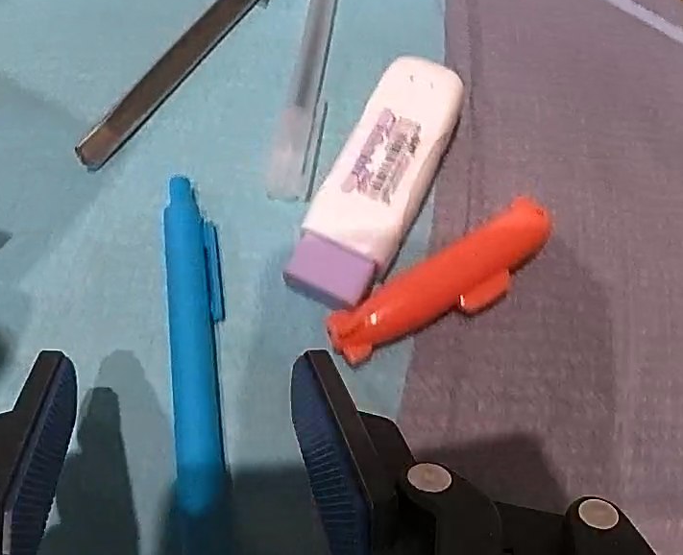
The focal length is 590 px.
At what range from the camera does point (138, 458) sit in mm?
129

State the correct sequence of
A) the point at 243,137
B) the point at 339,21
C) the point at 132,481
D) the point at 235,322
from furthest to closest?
the point at 339,21 > the point at 243,137 > the point at 235,322 > the point at 132,481

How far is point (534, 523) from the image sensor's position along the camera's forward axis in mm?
81

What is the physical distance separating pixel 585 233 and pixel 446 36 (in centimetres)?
8.7

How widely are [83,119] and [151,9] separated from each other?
60mm

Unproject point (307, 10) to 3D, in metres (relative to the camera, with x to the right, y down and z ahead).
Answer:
(-0.009, -0.098, 0.203)

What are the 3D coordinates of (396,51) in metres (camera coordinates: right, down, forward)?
(0.022, -0.076, 0.194)

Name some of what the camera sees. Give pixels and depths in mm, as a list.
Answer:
- blue pen (193, 315): 139 mm

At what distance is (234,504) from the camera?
126 millimetres

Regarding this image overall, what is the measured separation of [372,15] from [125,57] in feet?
0.30

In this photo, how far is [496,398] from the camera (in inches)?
5.55

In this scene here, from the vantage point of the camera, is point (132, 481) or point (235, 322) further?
point (235, 322)

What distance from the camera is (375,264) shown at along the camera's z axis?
145mm

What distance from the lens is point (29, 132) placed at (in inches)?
6.81

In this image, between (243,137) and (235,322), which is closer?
(235,322)

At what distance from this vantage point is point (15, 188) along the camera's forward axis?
0.16 metres

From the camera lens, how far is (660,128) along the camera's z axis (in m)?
0.18

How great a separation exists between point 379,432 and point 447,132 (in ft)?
0.31
